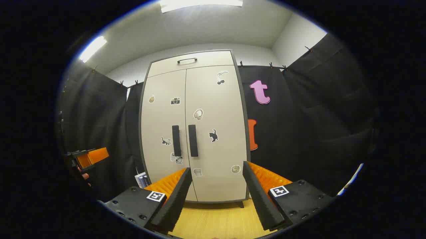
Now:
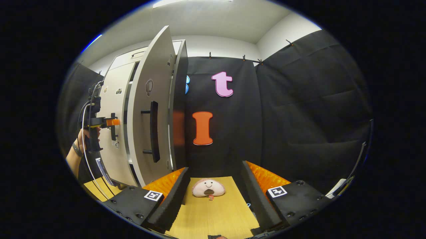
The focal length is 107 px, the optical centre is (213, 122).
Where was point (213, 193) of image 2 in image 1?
hidden
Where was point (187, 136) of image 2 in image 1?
hidden
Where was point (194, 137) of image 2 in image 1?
hidden
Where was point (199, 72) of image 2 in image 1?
hidden
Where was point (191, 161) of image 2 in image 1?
hidden
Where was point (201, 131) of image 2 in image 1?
hidden
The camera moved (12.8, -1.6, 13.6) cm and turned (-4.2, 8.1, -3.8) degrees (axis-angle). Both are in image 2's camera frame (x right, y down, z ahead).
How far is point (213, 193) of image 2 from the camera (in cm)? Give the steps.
Match in image 1: hidden, so can't triangulate
Estimated depth ≈ 41.9 cm
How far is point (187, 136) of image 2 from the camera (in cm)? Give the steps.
Match in image 1: hidden, so can't triangulate
Estimated depth ≈ 65.7 cm
